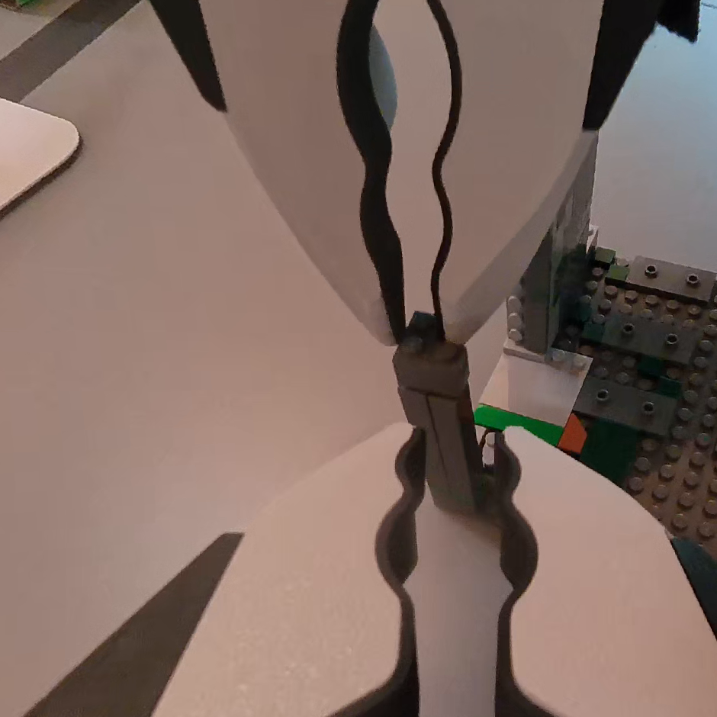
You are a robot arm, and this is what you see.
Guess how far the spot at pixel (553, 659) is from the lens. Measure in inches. Depth: 2.6 inches.
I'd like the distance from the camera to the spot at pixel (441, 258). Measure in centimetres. The camera is 12.7 centimetres from the spot at pixel (441, 258).
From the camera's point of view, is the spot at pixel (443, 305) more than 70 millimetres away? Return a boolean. true
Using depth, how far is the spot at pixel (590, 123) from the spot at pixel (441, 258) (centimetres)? Close to 3.6 centimetres.
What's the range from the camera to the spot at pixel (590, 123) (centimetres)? The camera is 10.6 centimetres from the spot at pixel (590, 123).
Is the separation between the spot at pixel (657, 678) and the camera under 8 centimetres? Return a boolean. true
